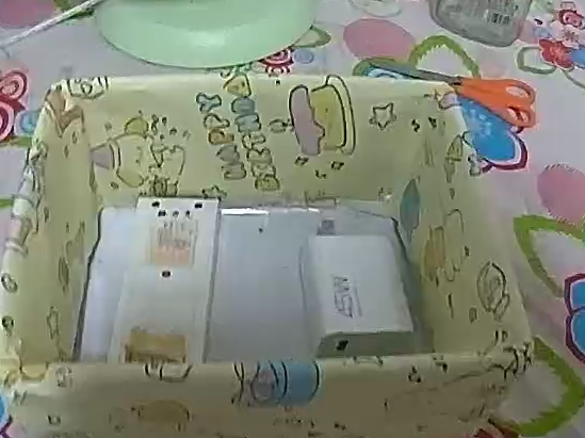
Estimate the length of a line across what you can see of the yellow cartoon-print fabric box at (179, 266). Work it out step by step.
True span ≈ 20.1 cm
Edges: (1, 270), (510, 261)
Apparent span = sqrt((510 - 1)^2 + (270 - 261)^2) = 509 px
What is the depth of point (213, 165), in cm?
34.1
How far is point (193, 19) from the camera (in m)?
0.464
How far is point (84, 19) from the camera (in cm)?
50.2
